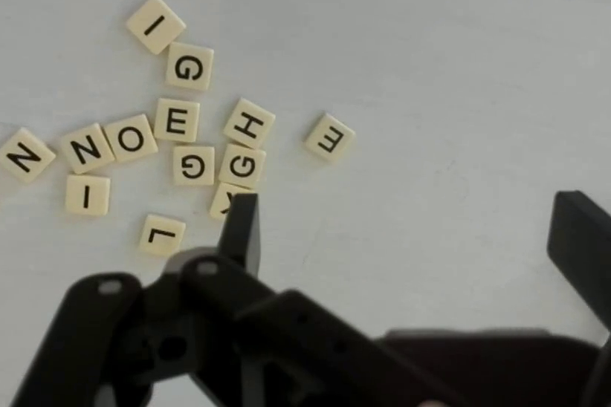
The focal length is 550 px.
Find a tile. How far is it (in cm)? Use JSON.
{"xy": [155, 25], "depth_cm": 22.9}
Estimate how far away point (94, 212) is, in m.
0.251
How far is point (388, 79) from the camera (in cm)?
25.8
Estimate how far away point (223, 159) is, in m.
0.254
